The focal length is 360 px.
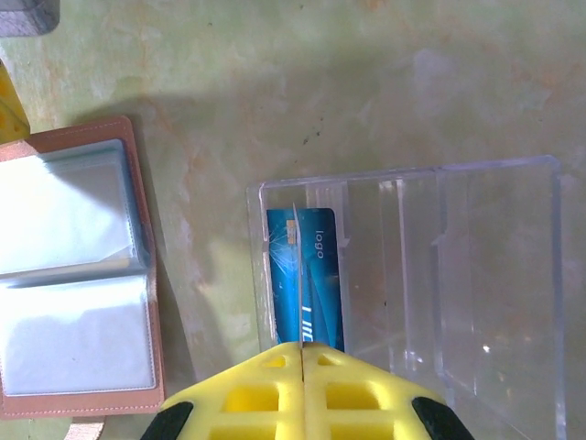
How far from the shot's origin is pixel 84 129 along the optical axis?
0.194 meters

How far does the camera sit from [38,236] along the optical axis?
0.191 meters

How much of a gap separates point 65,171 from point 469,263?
0.706 feet

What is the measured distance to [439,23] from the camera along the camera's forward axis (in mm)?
169

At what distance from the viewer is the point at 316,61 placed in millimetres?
178

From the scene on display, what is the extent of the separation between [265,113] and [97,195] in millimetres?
98

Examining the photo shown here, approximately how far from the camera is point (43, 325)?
19.9 cm

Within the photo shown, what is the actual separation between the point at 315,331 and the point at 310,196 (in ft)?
0.219

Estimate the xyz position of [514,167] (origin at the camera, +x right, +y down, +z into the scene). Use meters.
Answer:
(0.105, -0.026, 0.169)

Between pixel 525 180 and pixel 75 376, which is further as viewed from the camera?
pixel 75 376

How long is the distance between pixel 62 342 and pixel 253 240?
0.399ft

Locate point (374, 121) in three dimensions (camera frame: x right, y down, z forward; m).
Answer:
(0.039, -0.049, 0.177)

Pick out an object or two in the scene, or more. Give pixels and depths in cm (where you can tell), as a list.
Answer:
- blue card (322,275): 14.7 cm
- thin plastic credit card (297,275): 15.7 cm
- open brown leather-like card holder (78,275): 19.0 cm
- clear plastic box (494,275)

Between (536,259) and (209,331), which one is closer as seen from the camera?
(536,259)

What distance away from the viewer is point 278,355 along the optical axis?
82mm

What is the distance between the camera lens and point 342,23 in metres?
0.175

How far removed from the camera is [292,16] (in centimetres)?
17.8
